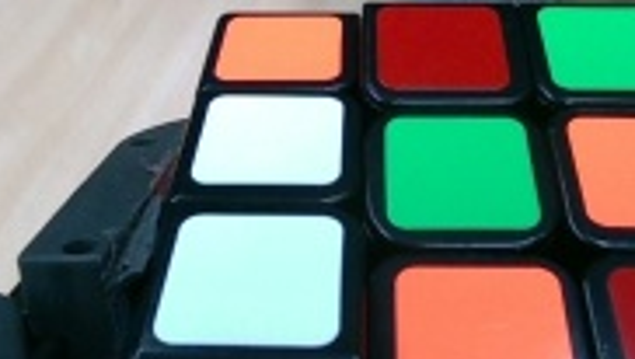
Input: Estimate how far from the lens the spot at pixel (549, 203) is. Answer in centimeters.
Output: About 7.7 cm
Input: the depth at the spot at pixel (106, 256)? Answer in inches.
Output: About 3.0 in
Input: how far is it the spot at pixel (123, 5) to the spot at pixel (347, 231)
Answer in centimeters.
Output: About 27.2 cm
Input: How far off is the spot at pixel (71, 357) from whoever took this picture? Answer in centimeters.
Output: About 7.9 cm
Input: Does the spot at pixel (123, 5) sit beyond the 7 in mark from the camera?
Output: Yes
